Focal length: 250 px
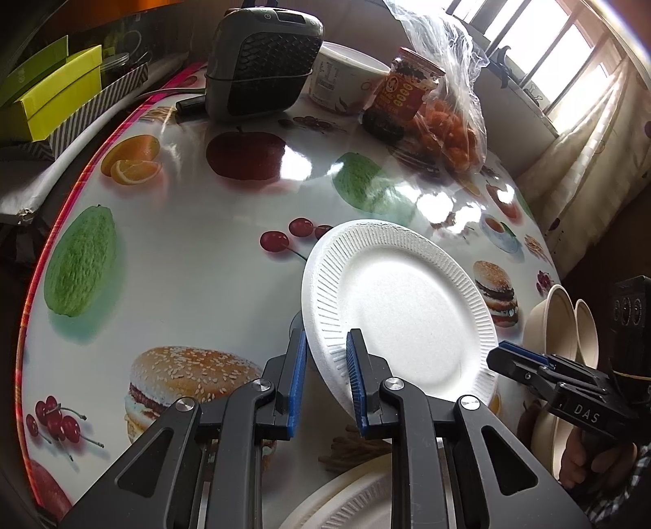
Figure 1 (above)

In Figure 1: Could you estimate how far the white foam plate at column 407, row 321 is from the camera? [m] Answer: 0.169 meters
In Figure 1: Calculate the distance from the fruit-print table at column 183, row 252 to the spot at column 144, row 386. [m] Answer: 0.091 meters
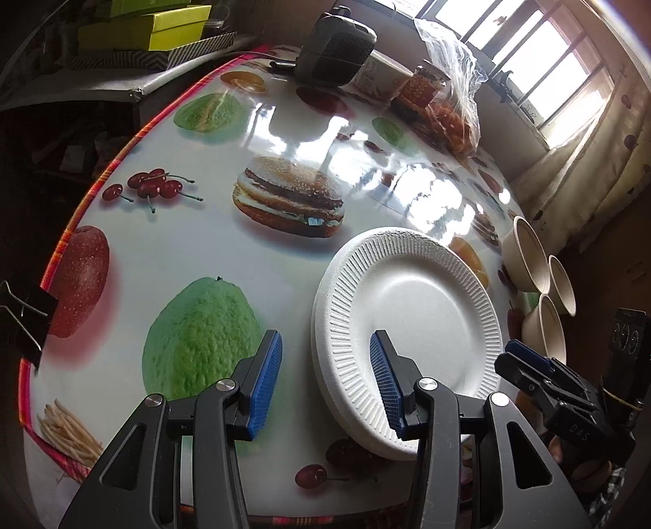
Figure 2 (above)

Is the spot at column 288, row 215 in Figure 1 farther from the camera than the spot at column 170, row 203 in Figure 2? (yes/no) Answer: Yes
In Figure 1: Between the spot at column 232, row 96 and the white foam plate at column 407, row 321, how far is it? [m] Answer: 0.249 meters
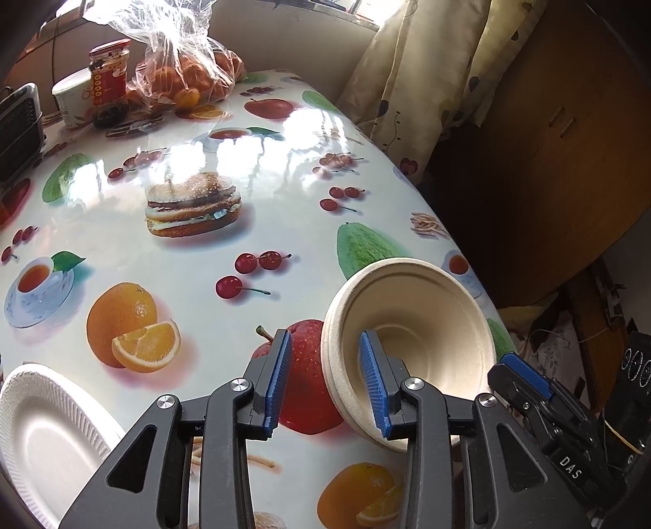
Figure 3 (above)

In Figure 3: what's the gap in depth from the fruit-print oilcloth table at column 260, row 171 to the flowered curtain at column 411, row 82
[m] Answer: 0.129 meters
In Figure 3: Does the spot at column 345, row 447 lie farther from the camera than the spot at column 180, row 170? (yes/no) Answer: No
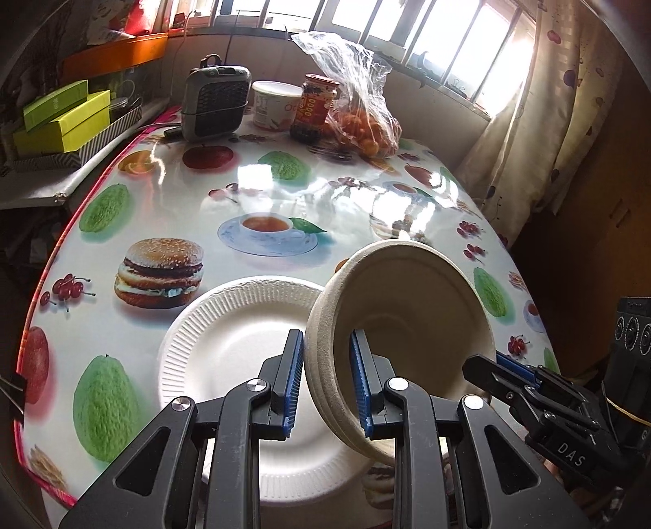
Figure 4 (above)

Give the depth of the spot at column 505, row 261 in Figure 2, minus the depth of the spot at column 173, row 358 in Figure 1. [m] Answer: 0.183 meters
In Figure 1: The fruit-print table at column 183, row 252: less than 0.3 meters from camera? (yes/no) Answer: Yes
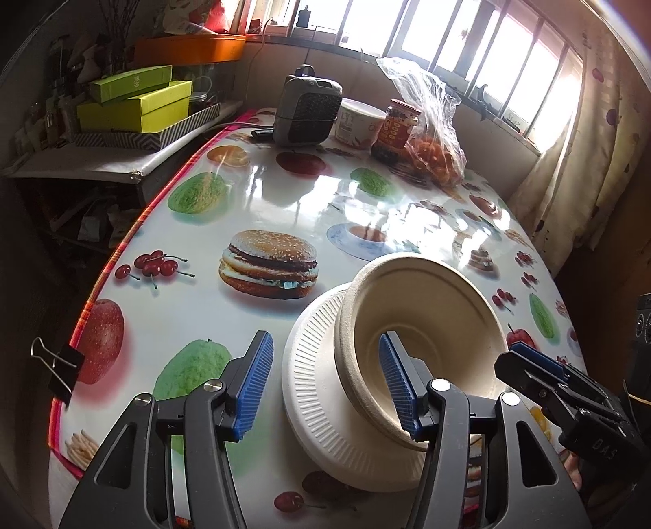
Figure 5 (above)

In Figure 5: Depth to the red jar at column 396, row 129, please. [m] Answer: 0.412 meters
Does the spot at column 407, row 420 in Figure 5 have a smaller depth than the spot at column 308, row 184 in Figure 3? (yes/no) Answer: Yes
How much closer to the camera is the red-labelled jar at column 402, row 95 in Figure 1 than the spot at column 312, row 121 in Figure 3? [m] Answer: 0.106 meters
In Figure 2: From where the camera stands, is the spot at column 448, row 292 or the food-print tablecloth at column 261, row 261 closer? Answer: The food-print tablecloth at column 261, row 261
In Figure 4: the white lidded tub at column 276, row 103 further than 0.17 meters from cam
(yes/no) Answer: Yes
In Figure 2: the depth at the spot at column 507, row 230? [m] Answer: 0.391 meters
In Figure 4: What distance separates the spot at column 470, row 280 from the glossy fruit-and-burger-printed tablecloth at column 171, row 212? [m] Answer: 0.414 meters
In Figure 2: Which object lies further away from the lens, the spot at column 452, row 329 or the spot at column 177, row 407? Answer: The spot at column 452, row 329
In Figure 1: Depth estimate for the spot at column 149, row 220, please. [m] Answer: 0.150 meters
